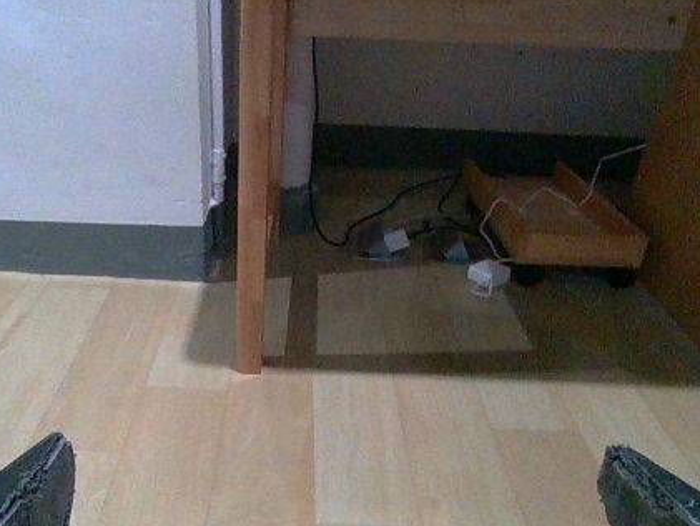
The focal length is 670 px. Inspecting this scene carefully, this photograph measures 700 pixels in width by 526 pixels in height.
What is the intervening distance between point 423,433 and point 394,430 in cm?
3.7

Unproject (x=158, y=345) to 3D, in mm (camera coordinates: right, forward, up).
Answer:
(-301, 1015, -129)

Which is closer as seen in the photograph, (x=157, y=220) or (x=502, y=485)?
(x=502, y=485)

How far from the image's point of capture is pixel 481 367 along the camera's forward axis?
3.402 feet

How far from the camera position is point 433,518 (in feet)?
2.47

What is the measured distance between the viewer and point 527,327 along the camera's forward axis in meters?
1.16

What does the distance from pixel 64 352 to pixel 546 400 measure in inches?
28.56

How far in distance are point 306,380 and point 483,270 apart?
1.523ft

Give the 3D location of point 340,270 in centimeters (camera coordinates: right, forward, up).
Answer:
(-2.1, 128.8, -1.6)

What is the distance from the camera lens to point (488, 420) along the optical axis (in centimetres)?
92.2

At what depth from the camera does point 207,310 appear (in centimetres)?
112.3

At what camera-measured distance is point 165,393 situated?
91.0 centimetres

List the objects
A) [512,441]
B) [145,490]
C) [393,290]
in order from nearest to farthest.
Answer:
[145,490] → [512,441] → [393,290]

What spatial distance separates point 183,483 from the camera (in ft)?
2.50

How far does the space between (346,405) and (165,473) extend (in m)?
0.27

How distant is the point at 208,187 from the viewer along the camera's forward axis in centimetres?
115.8

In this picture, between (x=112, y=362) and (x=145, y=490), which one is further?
(x=112, y=362)

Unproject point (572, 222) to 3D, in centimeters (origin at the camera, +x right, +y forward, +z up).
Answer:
(43.3, 136.7, 7.6)

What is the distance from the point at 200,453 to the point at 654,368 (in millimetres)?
717

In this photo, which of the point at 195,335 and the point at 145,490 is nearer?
the point at 145,490

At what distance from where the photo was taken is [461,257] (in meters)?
1.38

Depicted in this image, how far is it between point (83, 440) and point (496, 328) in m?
0.69

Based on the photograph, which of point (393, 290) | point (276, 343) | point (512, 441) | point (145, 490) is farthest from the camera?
point (393, 290)
